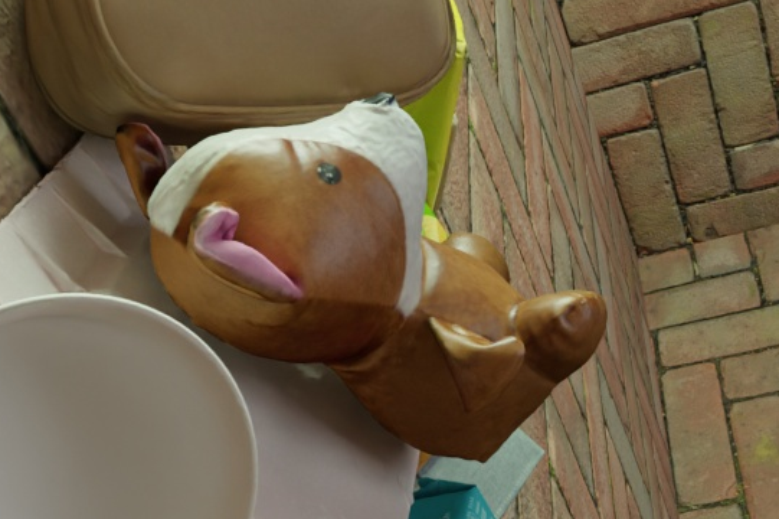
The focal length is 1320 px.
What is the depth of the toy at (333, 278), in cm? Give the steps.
Endpoints: (135, 122), (485, 460)
Actual size ≈ 19.2 cm
Apparent size = √((485 − 135)² + (460 − 122)²) = 487 px
Distance from the camera = focal length × actual size / apparent size = 1320 × 19.2 / 487 = 52.0 cm
